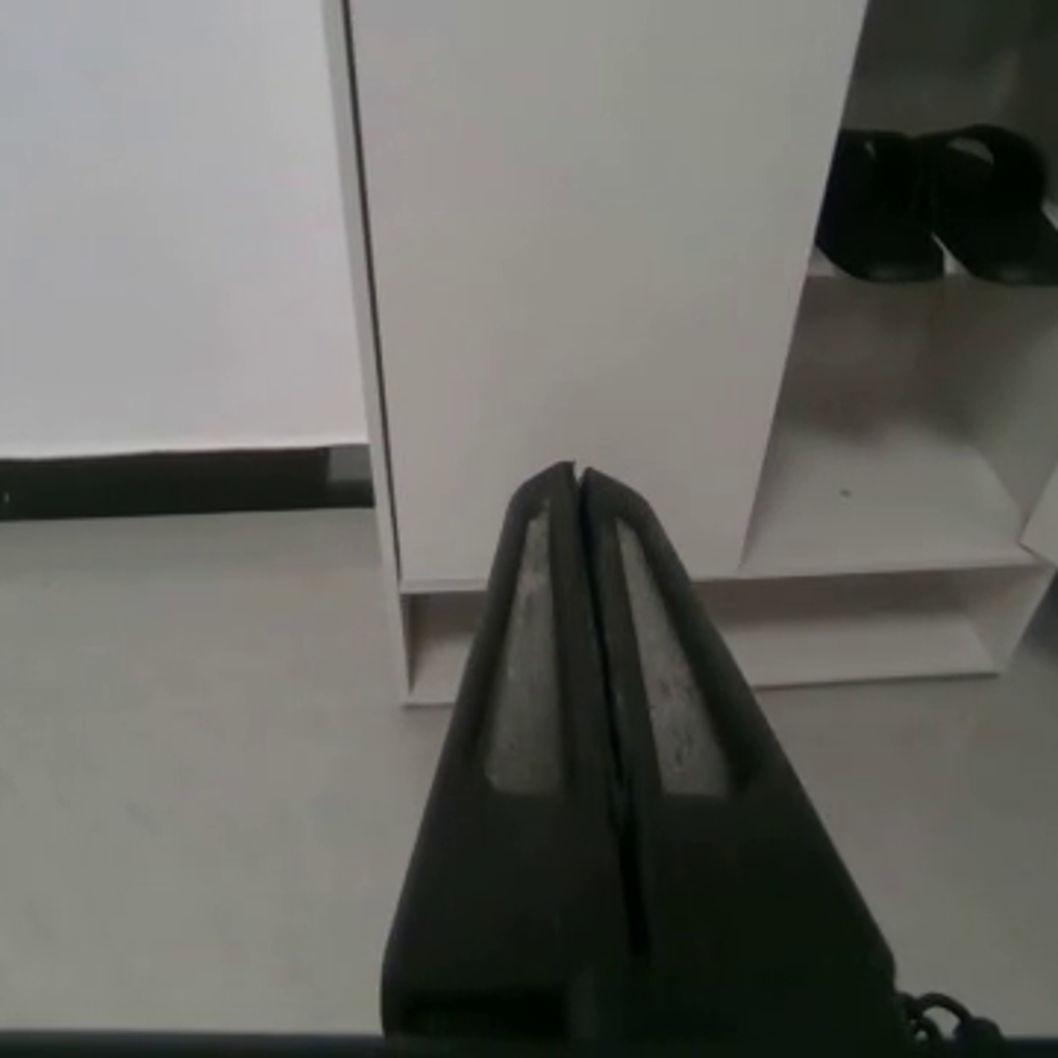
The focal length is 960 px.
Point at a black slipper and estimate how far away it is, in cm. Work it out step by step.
Pixel: (983, 163)
Opposite edges: (932, 231), (1044, 194)
Apparent size = √((1044 - 932)² + (231 - 194)²) = 118 px
Physical size ≈ 7.5 cm
Distance from the camera = focal length × physical size / apparent size = 960 × 7.5 / 118 = 61.0 cm
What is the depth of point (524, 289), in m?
0.494
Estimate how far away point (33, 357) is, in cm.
78.4
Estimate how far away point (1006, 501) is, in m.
0.703
